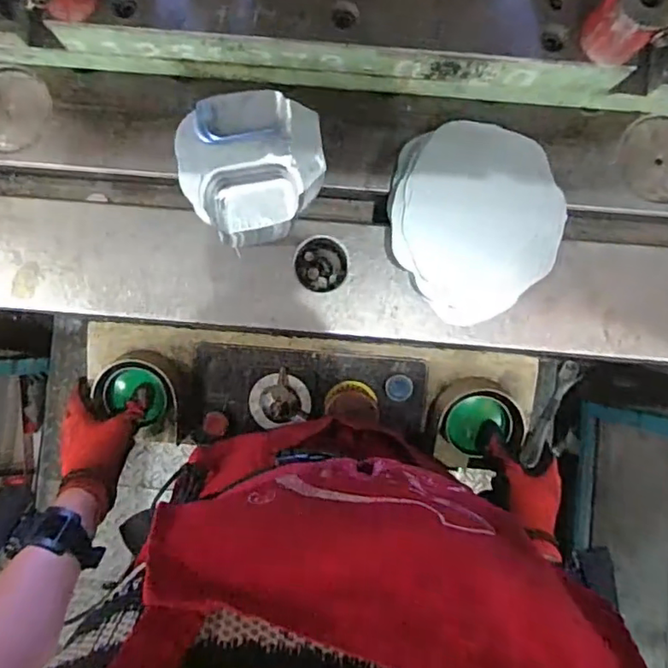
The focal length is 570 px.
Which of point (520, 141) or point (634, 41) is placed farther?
point (520, 141)

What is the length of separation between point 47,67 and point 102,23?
0.385ft

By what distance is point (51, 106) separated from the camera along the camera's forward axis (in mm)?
541

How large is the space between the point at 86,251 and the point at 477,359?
42.1 cm

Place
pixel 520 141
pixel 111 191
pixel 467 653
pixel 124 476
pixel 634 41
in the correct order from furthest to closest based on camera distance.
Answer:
pixel 124 476, pixel 111 191, pixel 520 141, pixel 634 41, pixel 467 653

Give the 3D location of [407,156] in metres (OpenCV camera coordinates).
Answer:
(0.068, -0.166, 0.530)

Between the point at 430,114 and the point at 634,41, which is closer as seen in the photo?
the point at 634,41

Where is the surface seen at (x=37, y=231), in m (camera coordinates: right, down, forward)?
(-0.292, -0.101, 0.542)

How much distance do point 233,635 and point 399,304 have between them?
36.5 cm

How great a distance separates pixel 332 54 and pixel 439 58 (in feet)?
0.30

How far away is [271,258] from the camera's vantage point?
552mm

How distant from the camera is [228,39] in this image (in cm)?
47.0

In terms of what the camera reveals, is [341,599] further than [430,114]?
No

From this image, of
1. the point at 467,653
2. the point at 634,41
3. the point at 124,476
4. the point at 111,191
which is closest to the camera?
the point at 467,653

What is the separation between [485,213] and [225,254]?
0.819 ft

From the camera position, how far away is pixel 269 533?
0.890 feet

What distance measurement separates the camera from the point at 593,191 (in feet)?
1.87

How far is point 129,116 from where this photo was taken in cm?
54.0

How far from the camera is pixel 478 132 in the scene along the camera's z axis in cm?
51.5

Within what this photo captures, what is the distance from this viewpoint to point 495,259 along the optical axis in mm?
539

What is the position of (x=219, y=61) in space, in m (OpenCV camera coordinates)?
(-0.105, -0.250, 0.508)

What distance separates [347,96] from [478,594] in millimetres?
472

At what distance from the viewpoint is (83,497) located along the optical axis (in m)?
0.51
